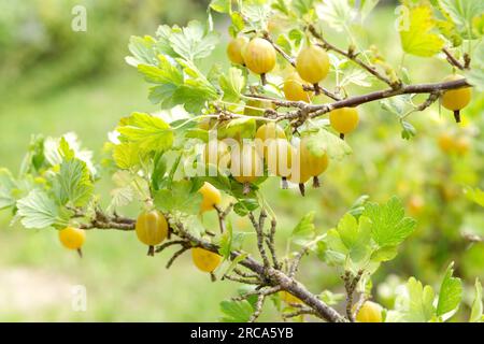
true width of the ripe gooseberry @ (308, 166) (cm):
1.6
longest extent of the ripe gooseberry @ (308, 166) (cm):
2.6
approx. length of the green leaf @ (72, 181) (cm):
3.4
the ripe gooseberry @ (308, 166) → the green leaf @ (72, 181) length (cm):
12.4
